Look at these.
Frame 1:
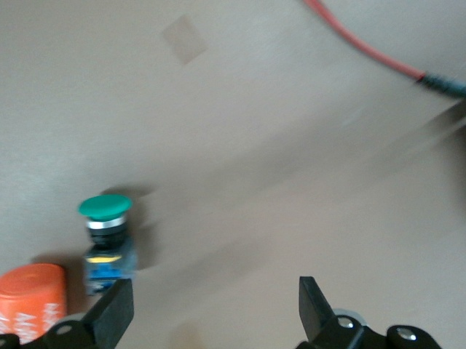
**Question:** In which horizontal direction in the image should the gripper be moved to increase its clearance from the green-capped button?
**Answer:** right

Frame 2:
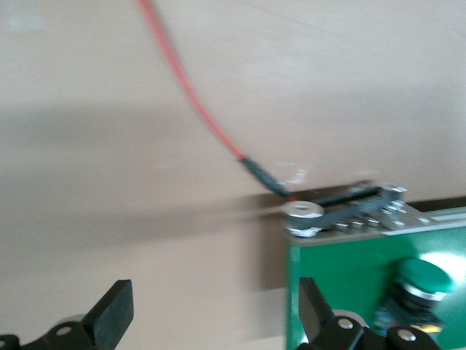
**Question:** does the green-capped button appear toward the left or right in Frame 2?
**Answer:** right

